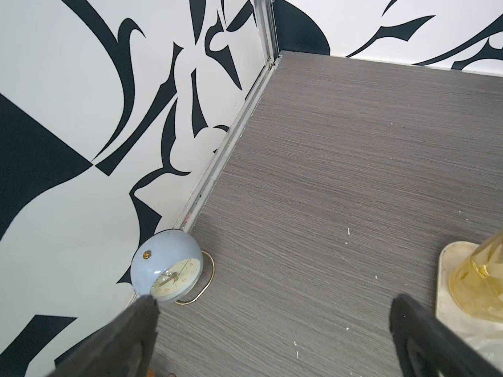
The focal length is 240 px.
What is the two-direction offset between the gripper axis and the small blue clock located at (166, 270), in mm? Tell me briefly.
Shift 121 millimeters to the left and 142 millimeters down.
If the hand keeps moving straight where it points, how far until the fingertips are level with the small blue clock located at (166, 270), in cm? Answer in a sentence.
The forward distance from the fingertips along the tool axis to the small blue clock located at (166, 270) is 15.1 centimeters.
